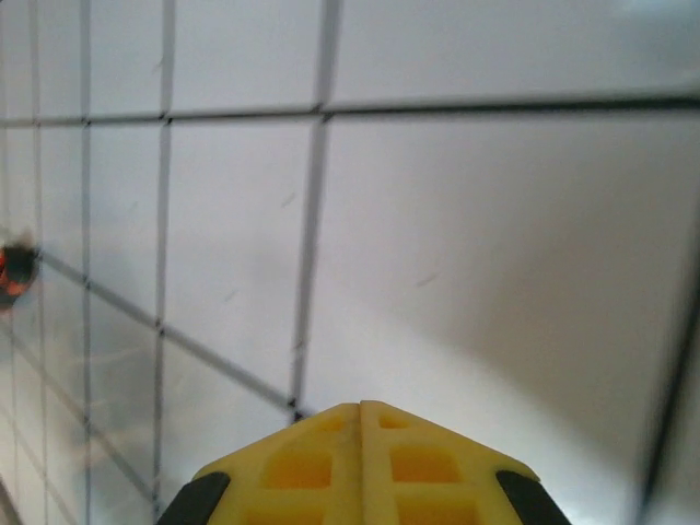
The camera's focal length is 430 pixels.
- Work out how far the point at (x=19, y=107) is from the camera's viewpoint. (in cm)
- It's about 35.0 cm away.
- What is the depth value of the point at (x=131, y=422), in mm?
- Roughly 246 mm from the viewpoint.
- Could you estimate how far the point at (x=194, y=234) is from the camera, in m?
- Maybe 0.187 m.
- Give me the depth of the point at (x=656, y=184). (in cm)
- Roughly 8.0 cm from the viewpoint.
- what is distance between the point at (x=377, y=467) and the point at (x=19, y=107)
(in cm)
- About 42.7 cm apart.
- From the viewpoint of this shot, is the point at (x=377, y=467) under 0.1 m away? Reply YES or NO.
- YES
